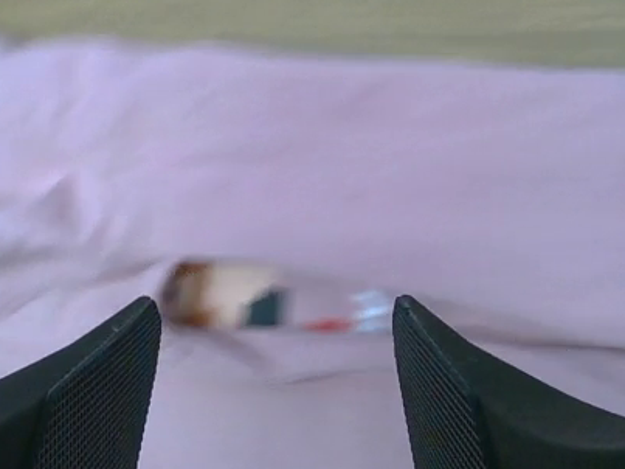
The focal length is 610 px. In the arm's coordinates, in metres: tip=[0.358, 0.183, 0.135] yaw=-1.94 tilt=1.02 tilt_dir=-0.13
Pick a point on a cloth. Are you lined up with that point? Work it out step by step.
Cloth: pixel (591, 219)
Spot straight below the gripper: (382, 303)
Offset right in the image ≈ 0.081 m
Offset up in the image ≈ 0.030 m
Image right, in the arm's axes = (cos(yaw), sin(yaw)) = (cos(-1.94), sin(-1.94)) = (-0.361, -0.933)
Image up, in the arm's axes = (-sin(yaw), cos(yaw)) = (0.933, -0.361)
Move = offset right × image right + offset up × image up = 0.081 × (-0.361, -0.933) + 0.030 × (0.933, -0.361) = (-0.001, -0.086) m
New position = tip + move = (0.358, 0.183) + (-0.001, -0.086) = (0.357, 0.097) m
Distance to move = √((-0.001)² + (-0.086)²) = 0.086 m
Lined up (within 0.02 m)? 0.086 ≥ 0.02, so no
